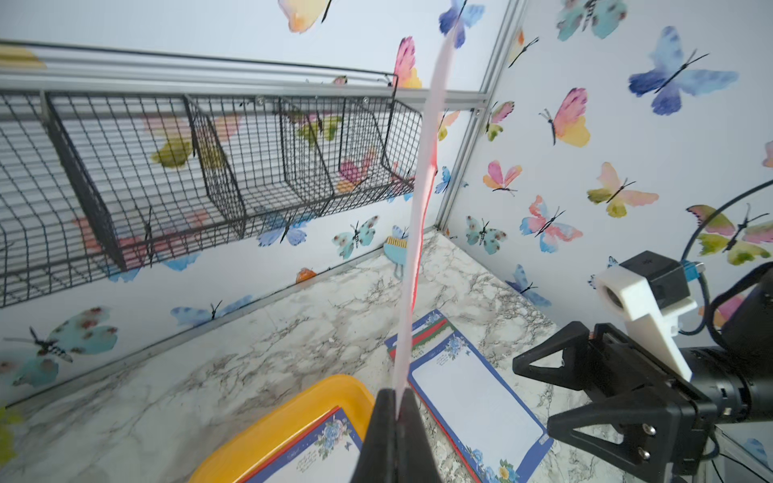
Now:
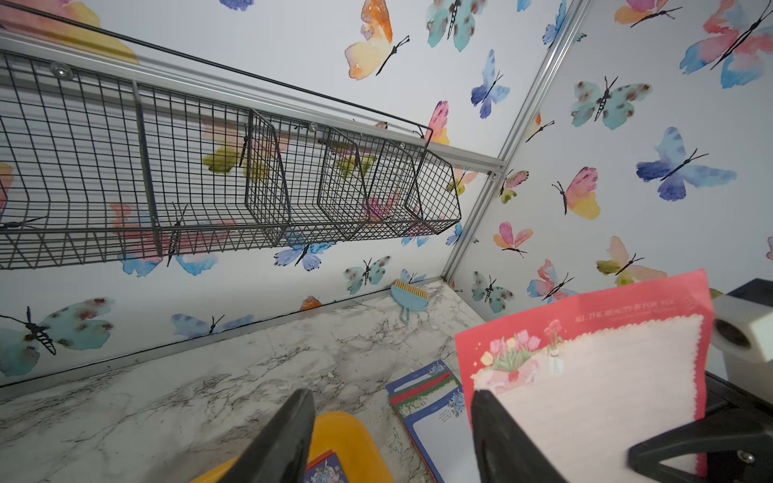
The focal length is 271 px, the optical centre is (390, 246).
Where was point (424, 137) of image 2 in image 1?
[391, 84]
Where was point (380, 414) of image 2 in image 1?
[380, 368]
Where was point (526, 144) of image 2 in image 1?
[509, 70]
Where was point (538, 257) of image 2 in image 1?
[529, 194]
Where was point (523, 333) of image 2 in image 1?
moved
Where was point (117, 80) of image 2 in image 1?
[23, 94]
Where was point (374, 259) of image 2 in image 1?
[361, 221]
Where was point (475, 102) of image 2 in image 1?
[445, 30]
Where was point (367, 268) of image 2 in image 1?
[356, 232]
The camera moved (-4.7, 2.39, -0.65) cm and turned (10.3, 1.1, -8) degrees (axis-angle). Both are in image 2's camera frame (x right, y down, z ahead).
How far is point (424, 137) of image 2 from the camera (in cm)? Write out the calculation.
In image 1: (391, 84)
Lens distortion: small, but non-square pixels can throw off triangulation
Depth ≈ 56.8 cm
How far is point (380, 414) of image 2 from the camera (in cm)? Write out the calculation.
In image 1: (380, 368)
Lens distortion: small, but non-square pixels can throw off triangulation
Depth ≈ 49.6 cm
